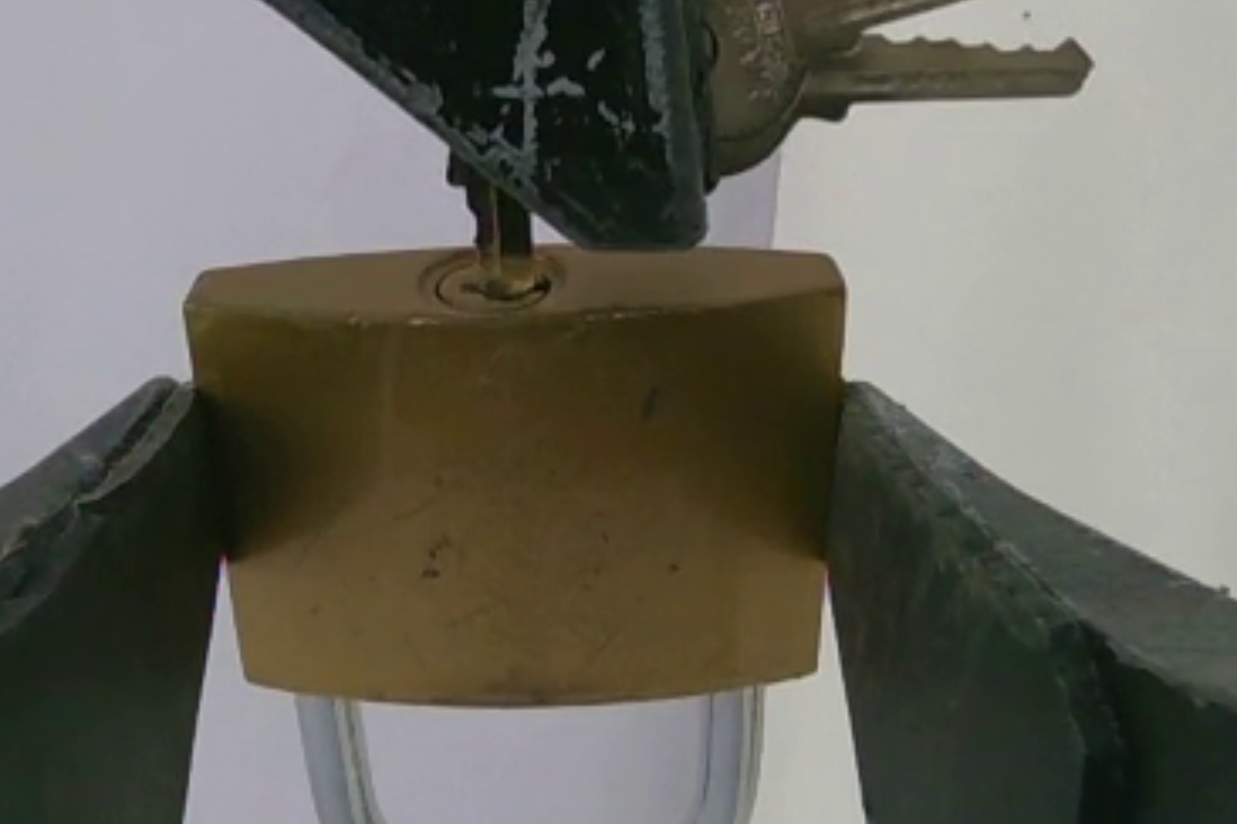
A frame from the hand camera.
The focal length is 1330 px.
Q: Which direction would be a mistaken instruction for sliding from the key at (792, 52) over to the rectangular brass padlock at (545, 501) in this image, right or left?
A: Right.
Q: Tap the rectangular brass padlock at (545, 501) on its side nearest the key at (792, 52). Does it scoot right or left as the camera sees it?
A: Left.
